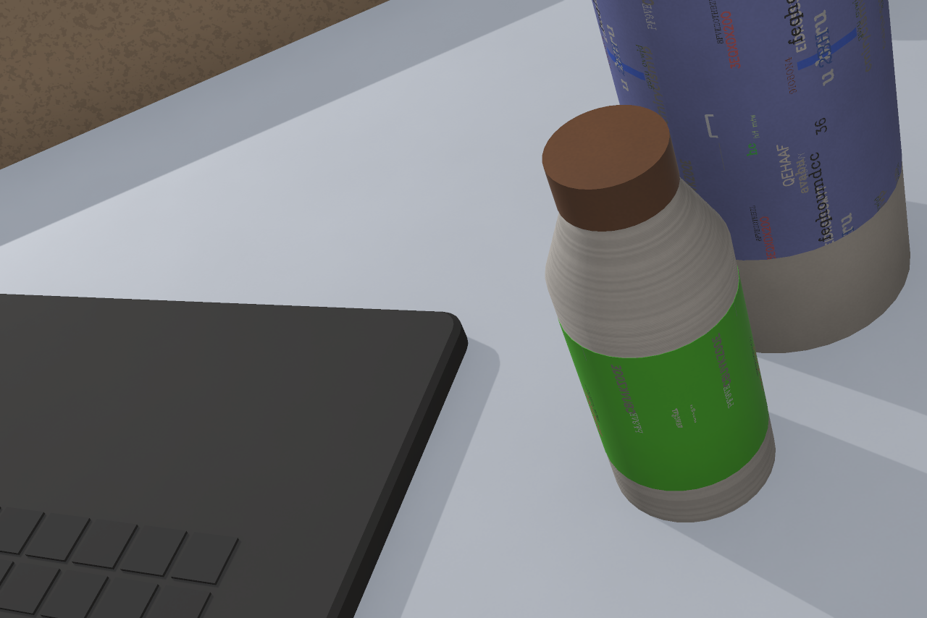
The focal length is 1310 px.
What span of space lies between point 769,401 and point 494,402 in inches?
3.41

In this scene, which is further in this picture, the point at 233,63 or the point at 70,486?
the point at 233,63

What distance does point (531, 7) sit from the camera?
57.6cm

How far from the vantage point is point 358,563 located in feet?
1.234

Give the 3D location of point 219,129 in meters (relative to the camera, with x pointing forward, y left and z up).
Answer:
(0.582, 0.108, 0.080)

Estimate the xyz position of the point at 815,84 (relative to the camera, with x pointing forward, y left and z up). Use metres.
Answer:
(0.331, -0.089, 0.057)

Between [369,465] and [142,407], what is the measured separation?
9.6 centimetres

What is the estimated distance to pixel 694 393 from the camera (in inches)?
12.93

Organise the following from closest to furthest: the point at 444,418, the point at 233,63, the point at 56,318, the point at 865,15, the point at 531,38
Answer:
the point at 865,15, the point at 444,418, the point at 56,318, the point at 531,38, the point at 233,63

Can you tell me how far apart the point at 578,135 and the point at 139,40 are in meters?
0.345

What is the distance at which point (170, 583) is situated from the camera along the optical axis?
1.278 ft

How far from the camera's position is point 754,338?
39.6cm

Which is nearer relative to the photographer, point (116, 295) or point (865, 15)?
point (865, 15)

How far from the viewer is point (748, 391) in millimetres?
342

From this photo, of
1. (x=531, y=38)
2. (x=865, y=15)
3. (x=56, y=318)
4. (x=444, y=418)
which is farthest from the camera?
(x=531, y=38)

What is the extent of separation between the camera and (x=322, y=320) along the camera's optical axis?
0.452 metres

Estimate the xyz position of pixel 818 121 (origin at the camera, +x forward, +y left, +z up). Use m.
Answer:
(0.339, -0.092, 0.048)

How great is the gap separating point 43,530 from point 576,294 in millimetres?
206

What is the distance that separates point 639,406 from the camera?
33.2 cm

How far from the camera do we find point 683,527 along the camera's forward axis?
1.196ft

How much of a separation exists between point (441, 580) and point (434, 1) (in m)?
0.317

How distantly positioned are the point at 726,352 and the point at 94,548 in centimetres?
20.8

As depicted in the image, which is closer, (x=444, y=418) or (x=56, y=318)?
(x=444, y=418)
